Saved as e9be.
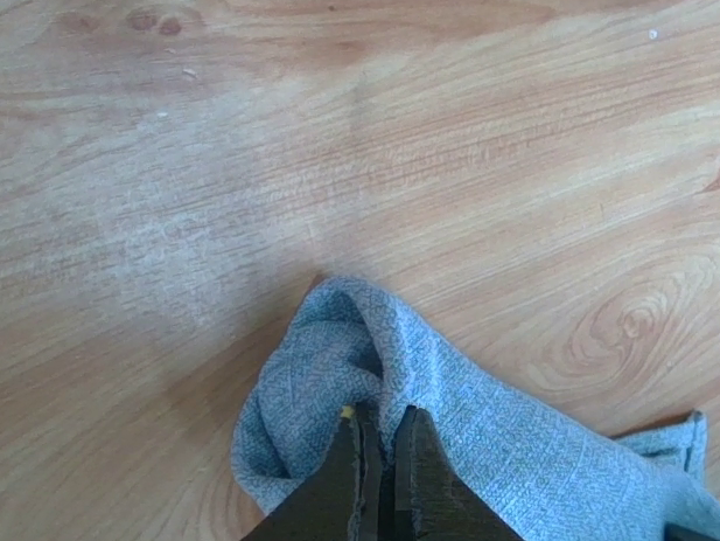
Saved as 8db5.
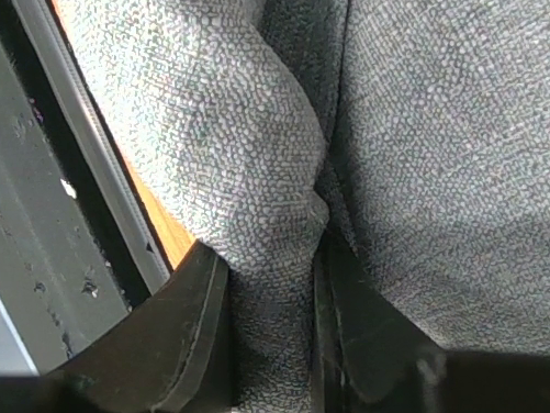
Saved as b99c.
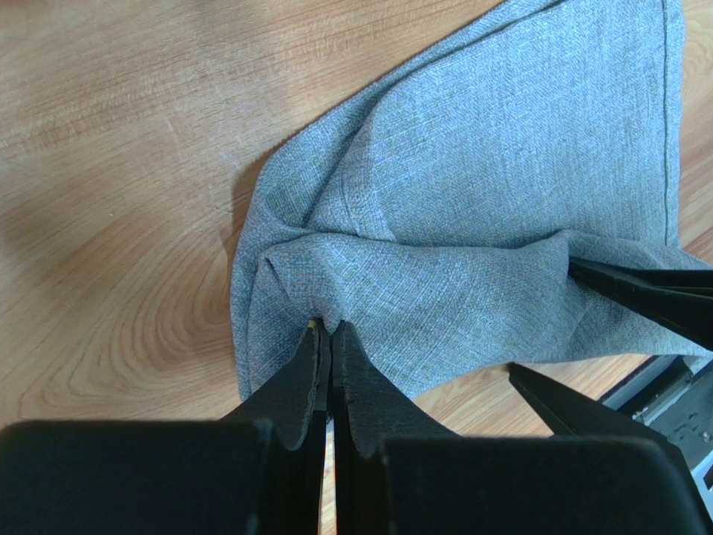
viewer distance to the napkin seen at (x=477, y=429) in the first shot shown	16.9 cm
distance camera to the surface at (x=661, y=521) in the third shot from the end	20.9 cm
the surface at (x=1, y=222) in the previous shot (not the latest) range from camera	28.9 cm
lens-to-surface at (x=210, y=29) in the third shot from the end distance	15.1 cm
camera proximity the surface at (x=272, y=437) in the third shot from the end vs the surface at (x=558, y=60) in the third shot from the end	the surface at (x=272, y=437) in the third shot from the end
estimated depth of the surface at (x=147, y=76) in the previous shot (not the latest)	11.2 cm
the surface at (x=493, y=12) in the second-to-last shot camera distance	10.5 cm
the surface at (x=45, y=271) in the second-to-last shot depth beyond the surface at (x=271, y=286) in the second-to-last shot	15.7 cm
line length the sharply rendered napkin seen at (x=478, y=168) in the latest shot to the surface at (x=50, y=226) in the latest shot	14.3 cm
